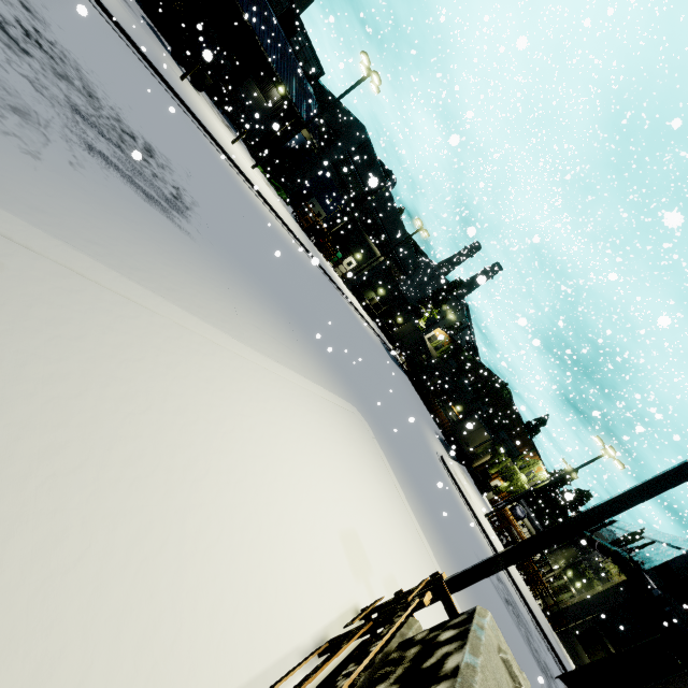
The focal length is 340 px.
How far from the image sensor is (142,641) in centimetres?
228

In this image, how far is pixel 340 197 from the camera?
37.7 meters

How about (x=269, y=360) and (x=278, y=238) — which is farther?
(x=278, y=238)

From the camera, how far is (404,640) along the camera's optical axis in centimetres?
330

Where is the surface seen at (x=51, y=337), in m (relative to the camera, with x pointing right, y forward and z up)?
(-2.53, 2.97, 0.06)

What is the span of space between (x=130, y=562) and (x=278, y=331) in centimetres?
717

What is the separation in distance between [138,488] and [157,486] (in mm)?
197

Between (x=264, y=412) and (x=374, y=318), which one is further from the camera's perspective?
(x=374, y=318)

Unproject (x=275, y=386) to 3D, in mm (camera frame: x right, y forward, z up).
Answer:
(-1284, 6469, -798)

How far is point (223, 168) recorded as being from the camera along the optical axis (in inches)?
630

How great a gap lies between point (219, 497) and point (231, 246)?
812cm

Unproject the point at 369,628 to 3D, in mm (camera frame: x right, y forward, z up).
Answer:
(253, 3449, -2851)

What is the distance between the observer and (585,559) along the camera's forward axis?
3189 cm

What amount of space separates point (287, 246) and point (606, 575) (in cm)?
3271

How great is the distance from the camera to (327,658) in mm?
2812

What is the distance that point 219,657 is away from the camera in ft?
8.73

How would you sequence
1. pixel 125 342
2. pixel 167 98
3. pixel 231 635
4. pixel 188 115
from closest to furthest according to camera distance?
pixel 231 635 < pixel 125 342 < pixel 167 98 < pixel 188 115

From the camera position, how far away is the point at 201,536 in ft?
10.3

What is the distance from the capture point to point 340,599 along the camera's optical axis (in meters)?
4.41

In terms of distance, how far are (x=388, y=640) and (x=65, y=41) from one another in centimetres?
1299

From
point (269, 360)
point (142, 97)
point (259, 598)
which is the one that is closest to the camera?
point (259, 598)

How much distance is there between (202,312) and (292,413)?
2.47 m
